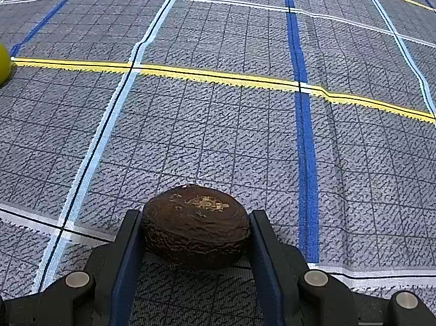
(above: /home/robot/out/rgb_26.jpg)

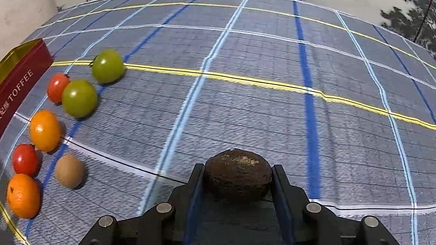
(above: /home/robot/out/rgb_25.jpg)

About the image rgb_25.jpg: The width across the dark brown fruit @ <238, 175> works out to 1.4 in.
